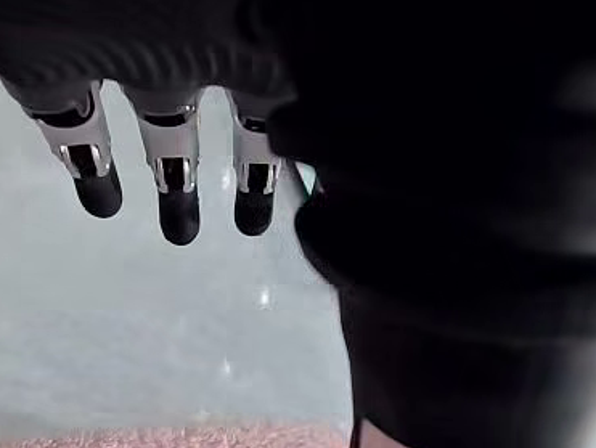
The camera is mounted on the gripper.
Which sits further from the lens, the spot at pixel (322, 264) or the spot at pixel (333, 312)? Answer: The spot at pixel (333, 312)
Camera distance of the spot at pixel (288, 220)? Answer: 306 millimetres
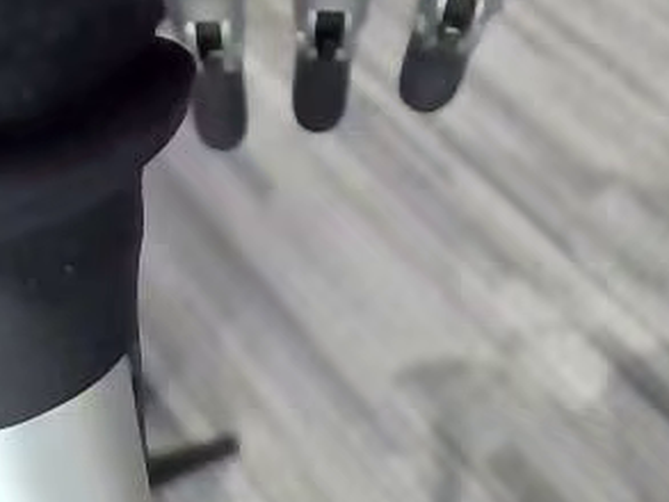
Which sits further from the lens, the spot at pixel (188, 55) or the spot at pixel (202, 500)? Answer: The spot at pixel (202, 500)
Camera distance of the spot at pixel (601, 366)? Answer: 558 millimetres
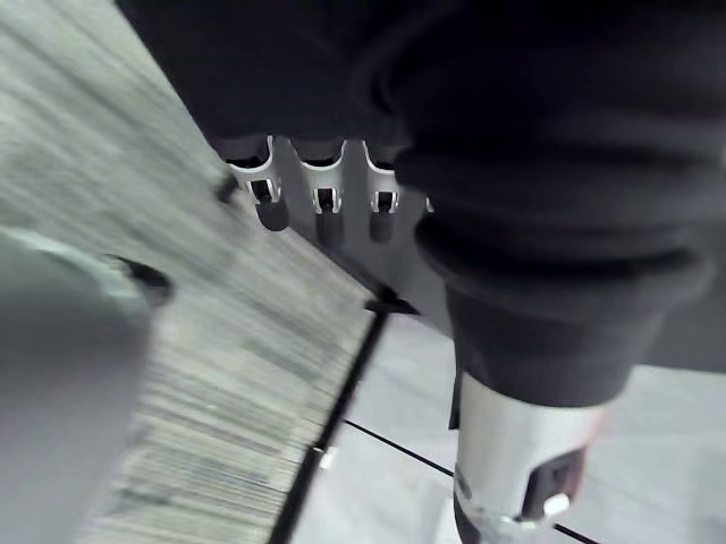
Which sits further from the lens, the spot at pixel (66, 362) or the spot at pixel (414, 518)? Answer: The spot at pixel (414, 518)
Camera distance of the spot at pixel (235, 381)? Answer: 594 millimetres
